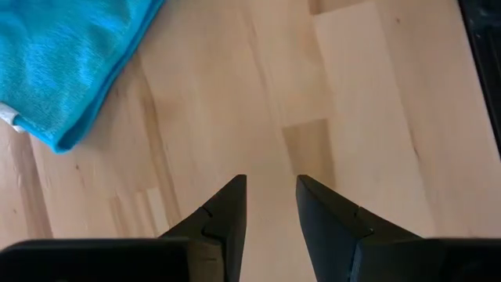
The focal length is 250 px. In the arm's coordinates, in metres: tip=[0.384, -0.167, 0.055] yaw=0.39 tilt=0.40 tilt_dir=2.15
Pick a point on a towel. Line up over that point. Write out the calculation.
Towel: pixel (70, 39)
Spot straight below the gripper: (275, 175)
Gap right in the picture ~ -0.148 m
Gap up in the picture ~ 0.099 m
Picture right, in the arm's axes = (cos(yaw), sin(yaw)) = (cos(0.39), sin(0.39)) = (0.925, 0.380)
Picture up, in the arm's axes = (-sin(yaw), cos(yaw)) = (-0.380, 0.925)
Move = gap right * picture right + gap up * picture up = -0.148 * (0.925, 0.380) + 0.099 * (-0.380, 0.925) = (-0.175, 0.035) m
Target = tip + move = (0.384, -0.167) + (-0.175, 0.035) = (0.209, -0.132) m
Length of the move = sqrt((-0.175)**2 + 0.035**2) = 0.178 m
Lined up to begin with (within 0.02 m)? 0.178 >= 0.02, so no
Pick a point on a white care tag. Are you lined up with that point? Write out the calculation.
White care tag: pixel (8, 112)
Spot straight below the gripper: (275, 175)
Gap right in the picture ~ -0.190 m
Gap up in the picture ~ 0.046 m
Picture right, in the arm's axes = (cos(yaw), sin(yaw)) = (cos(0.39), sin(0.39)) = (0.925, 0.380)
Picture up, in the arm's axes = (-sin(yaw), cos(yaw)) = (-0.380, 0.925)
Move = gap right * picture right + gap up * picture up = -0.190 * (0.925, 0.380) + 0.046 * (-0.380, 0.925) = (-0.193, -0.030) m
Target = tip + move = (0.384, -0.167) + (-0.193, -0.030) = (0.191, -0.197) m
Length of the move = sqrt((-0.193)**2 + (-0.030)**2) = 0.195 m
Lined up (within 0.02 m)? 0.195 >= 0.02, so no
